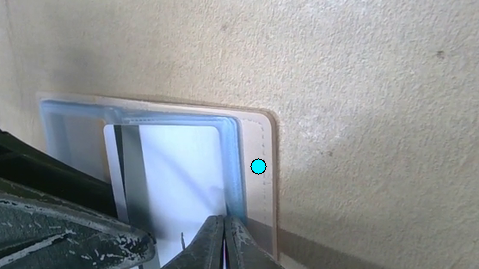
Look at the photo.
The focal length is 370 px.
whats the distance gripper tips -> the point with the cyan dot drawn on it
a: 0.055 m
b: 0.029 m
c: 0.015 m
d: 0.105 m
b
